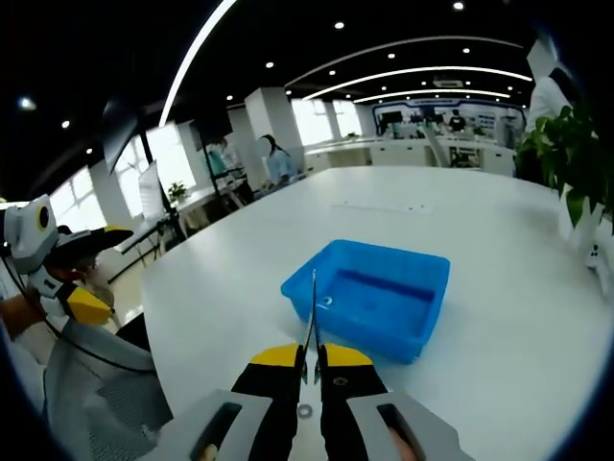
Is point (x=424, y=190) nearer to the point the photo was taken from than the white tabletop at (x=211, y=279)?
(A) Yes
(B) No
B
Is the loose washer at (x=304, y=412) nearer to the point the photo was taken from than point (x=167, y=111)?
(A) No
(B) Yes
B
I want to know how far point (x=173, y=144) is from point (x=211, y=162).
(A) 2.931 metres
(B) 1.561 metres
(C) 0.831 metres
A
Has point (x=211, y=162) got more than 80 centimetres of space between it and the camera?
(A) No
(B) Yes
B
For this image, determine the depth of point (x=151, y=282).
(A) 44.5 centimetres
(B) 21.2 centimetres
A
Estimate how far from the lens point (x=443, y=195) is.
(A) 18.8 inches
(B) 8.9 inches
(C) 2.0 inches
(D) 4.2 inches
A
